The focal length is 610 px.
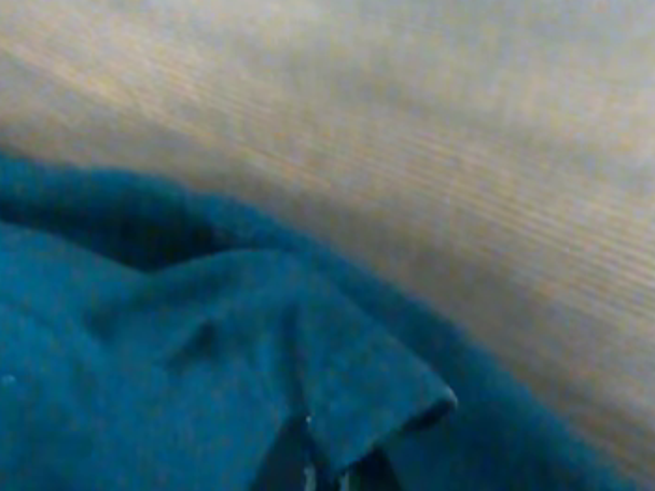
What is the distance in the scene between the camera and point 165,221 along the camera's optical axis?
18.6 centimetres

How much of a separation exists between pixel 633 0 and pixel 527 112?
47 millimetres

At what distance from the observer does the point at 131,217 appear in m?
0.191

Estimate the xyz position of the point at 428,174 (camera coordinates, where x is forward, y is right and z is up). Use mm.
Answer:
(172, 29, 20)

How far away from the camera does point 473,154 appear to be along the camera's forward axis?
17.1cm

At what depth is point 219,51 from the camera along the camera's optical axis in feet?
0.692

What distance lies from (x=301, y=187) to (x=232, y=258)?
0.030 m

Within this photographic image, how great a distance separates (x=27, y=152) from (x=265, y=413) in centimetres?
13.8

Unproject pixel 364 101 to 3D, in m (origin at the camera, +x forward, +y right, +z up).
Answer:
(0.187, 0.012, 0.045)

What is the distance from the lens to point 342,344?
152 millimetres

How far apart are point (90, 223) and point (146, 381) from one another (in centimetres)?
6.1

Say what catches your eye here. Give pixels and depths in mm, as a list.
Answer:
- shorts (15,381): 173 mm

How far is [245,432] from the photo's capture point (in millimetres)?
151

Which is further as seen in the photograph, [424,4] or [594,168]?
[424,4]

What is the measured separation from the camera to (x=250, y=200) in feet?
0.606

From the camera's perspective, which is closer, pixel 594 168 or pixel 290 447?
pixel 290 447

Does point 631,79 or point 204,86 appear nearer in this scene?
point 631,79

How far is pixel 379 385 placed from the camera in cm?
14.4
